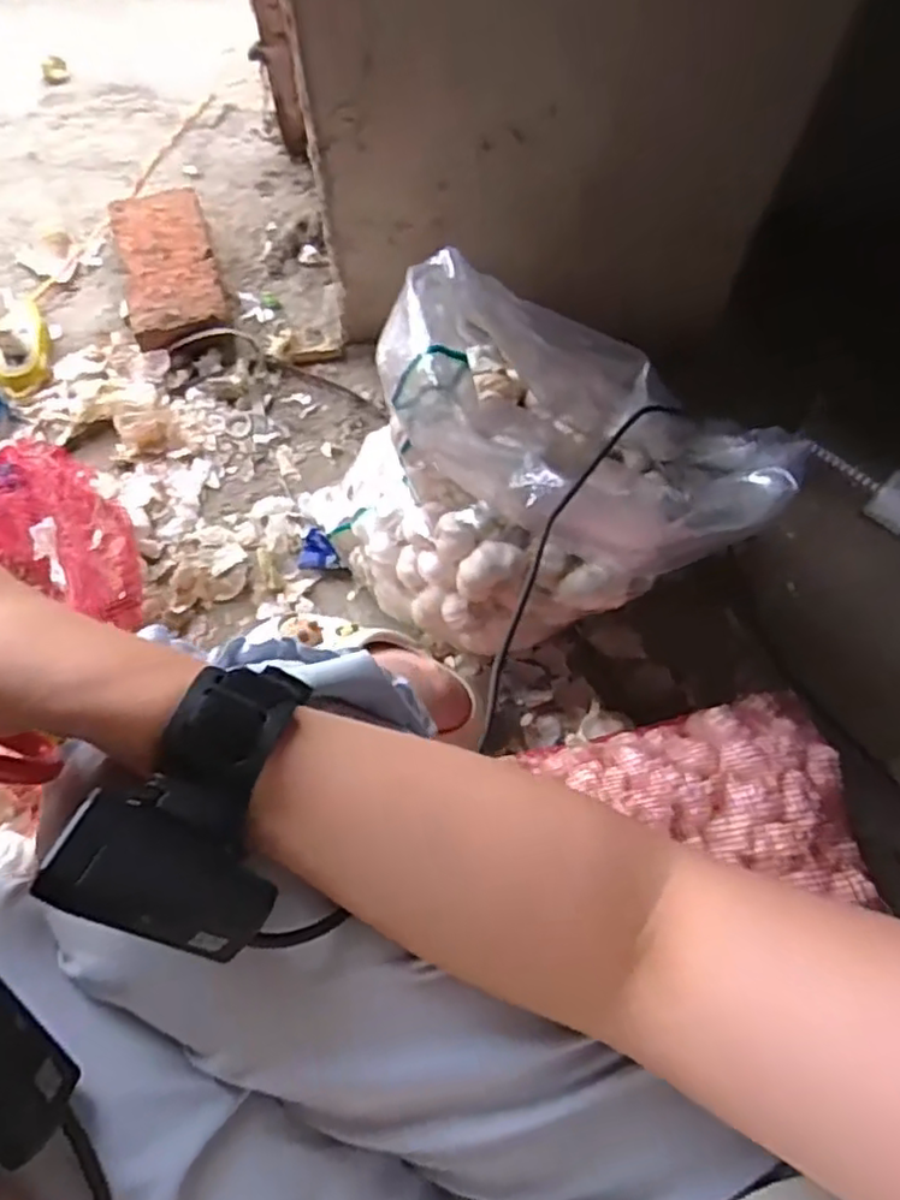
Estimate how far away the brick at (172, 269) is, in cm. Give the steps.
Opposite edges: (136, 196), (185, 337)
Physical span ≈ 18.5 cm
Span in pixels = √((185 − 136)² + (337 − 196)²) = 149 px
Focal length ≈ 770 px
Distance from the camera = focal length × physical span / span in pixels = 770 × 18.5 / 149 = 95.6 cm
